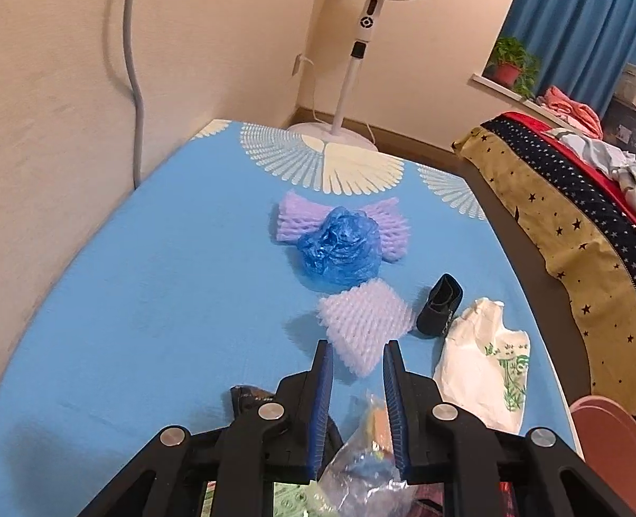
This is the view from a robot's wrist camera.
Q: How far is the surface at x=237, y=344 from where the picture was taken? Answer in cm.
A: 22.7
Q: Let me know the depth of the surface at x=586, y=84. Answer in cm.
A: 146.9
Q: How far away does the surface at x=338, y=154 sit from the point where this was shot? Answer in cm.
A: 48.6
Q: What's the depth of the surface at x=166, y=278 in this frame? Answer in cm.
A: 25.2
